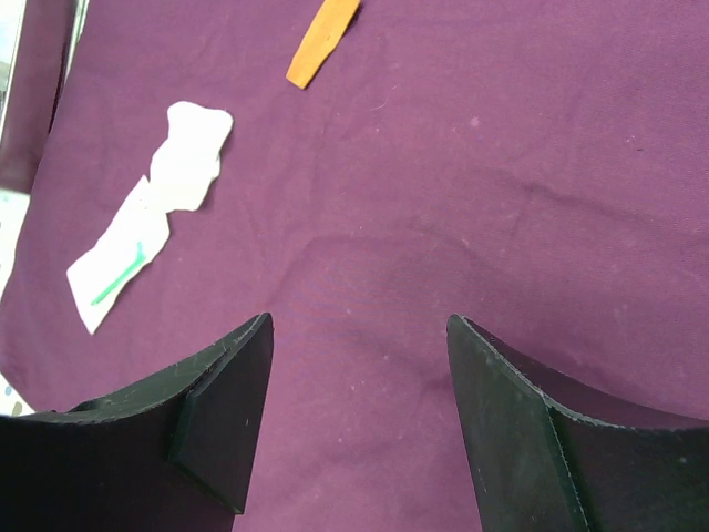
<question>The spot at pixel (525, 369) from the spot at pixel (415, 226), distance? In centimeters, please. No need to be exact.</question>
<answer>13 cm.</answer>
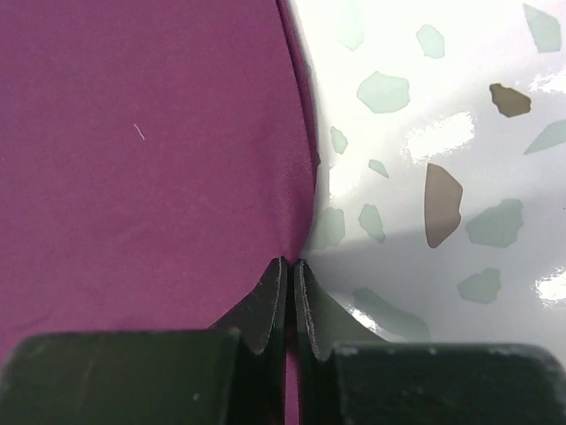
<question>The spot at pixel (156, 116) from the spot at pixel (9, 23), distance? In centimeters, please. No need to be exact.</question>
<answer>12 cm.</answer>
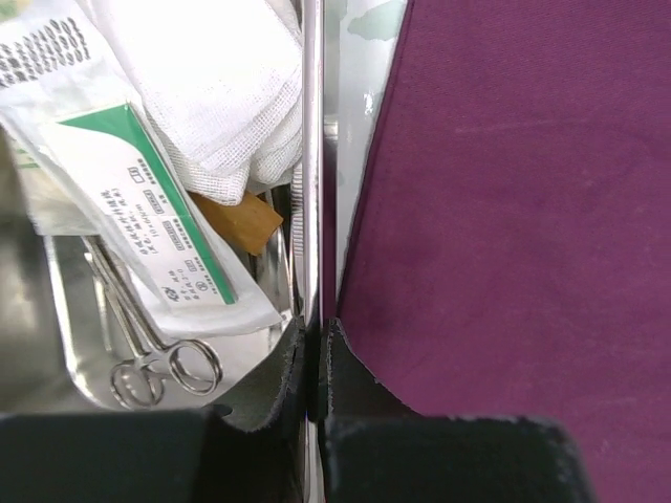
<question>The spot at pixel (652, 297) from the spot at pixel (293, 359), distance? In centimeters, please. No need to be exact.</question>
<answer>15 cm.</answer>
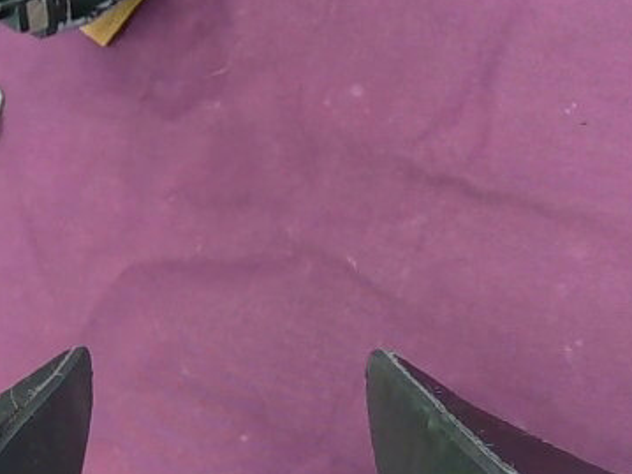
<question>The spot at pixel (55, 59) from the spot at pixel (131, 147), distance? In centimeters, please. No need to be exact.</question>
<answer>6 cm.</answer>
